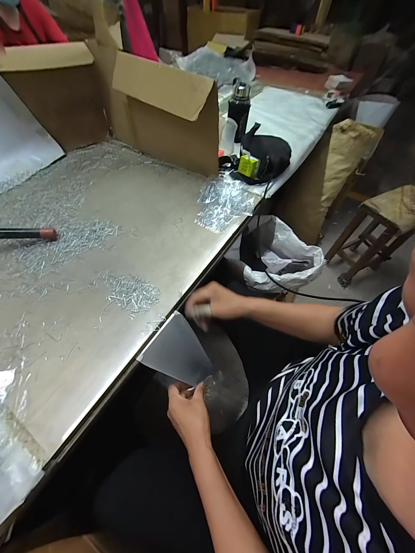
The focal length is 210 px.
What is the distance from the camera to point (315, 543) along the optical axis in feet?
0.578

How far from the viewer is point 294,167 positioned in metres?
0.802

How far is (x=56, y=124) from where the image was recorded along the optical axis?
0.763 metres

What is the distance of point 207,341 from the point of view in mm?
996

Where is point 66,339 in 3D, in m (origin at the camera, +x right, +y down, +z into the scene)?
(-0.269, 0.120, 0.394)

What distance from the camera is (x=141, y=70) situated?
21.37 inches

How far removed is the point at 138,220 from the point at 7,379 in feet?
1.407

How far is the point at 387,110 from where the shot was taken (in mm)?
1880

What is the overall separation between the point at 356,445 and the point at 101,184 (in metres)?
0.831

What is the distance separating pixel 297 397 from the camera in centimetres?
28.9

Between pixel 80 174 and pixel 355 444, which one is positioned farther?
pixel 80 174

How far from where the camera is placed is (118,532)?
1.187 ft

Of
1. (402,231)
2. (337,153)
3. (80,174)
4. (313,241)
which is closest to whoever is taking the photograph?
(80,174)

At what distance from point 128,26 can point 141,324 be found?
89.4 cm

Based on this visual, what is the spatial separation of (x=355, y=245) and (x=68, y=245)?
71.66 inches

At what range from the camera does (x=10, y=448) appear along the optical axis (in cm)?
30.3

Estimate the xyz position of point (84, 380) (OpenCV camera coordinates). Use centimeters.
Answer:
(-20.9, 17.7, 35.2)

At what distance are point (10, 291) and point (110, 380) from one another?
0.314m

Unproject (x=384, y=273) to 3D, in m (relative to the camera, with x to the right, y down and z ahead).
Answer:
(1.233, -0.019, 1.437)

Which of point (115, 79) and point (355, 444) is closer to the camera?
point (355, 444)

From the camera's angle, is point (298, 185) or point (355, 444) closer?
point (355, 444)

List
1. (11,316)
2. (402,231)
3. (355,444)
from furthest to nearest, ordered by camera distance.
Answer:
(402,231) > (11,316) > (355,444)

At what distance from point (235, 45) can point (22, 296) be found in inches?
101.21
